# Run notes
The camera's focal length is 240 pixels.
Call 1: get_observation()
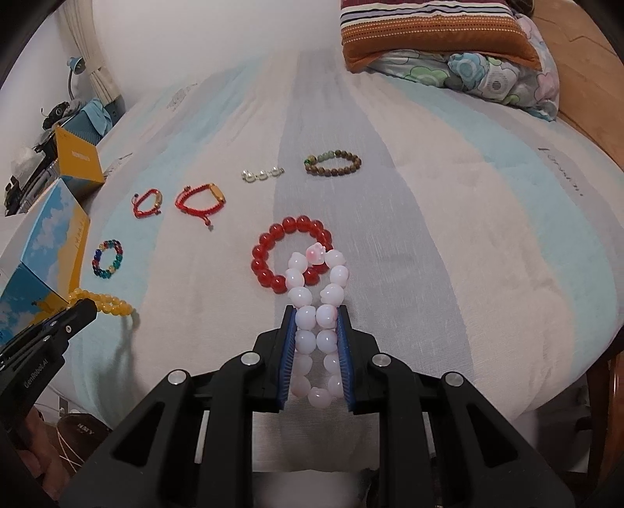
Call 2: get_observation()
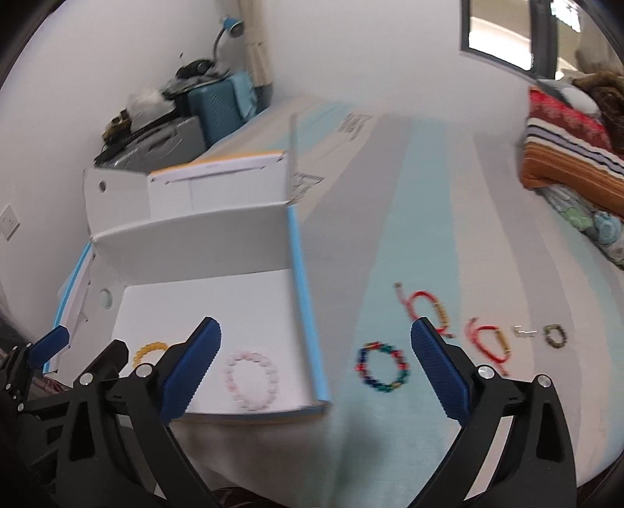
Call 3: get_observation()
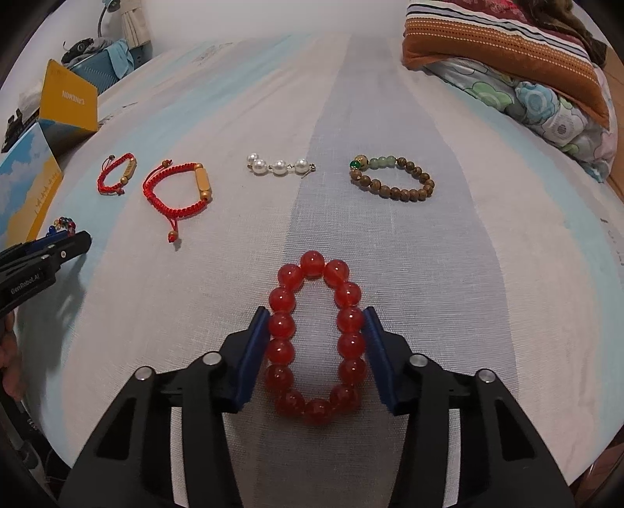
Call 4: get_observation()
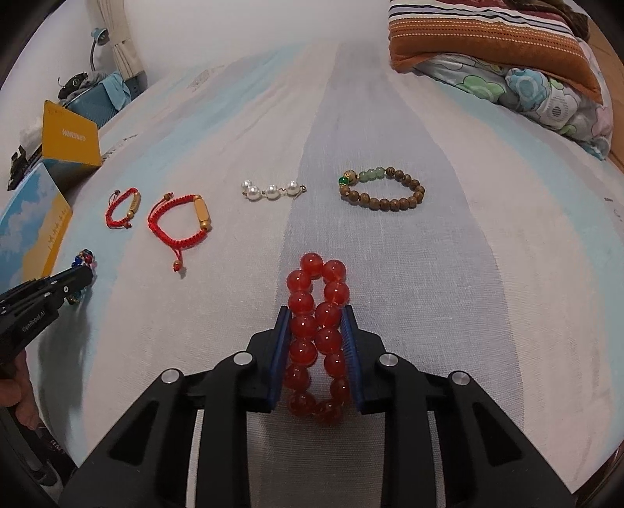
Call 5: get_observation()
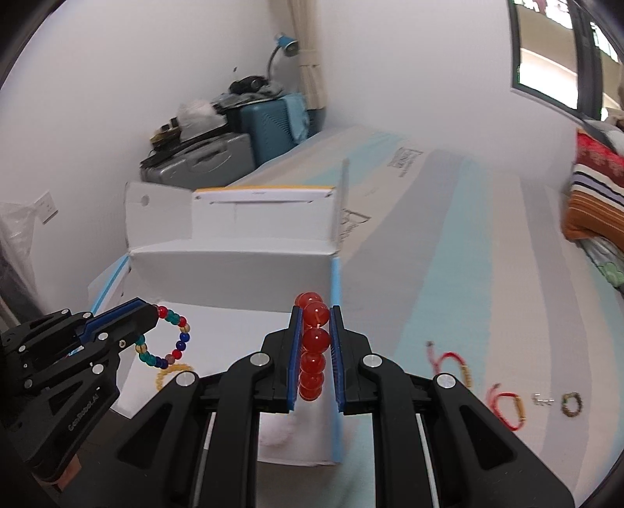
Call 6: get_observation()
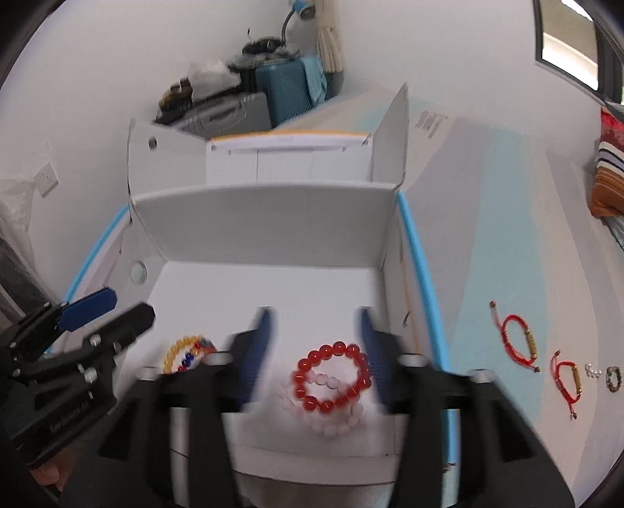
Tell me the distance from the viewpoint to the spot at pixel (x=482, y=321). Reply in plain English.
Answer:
About 0.234 metres.
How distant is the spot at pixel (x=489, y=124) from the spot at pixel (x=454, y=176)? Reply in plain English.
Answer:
Just about 0.645 metres.
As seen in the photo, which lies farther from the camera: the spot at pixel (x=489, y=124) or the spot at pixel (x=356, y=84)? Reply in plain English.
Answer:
The spot at pixel (x=356, y=84) is the more distant one.
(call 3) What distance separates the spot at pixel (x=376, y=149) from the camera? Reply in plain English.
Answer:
Depth: 0.202 metres.
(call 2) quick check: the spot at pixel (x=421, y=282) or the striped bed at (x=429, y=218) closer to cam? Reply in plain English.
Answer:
The spot at pixel (x=421, y=282) is closest.
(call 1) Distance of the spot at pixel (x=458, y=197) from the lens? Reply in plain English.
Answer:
It's 0.235 metres away.
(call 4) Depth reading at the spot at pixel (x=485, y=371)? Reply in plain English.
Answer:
Maybe 0.099 metres.
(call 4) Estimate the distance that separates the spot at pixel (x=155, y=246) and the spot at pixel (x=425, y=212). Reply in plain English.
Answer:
My estimate is 0.218 metres.
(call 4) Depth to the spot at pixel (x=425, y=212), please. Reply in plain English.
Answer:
The depth is 0.169 metres.
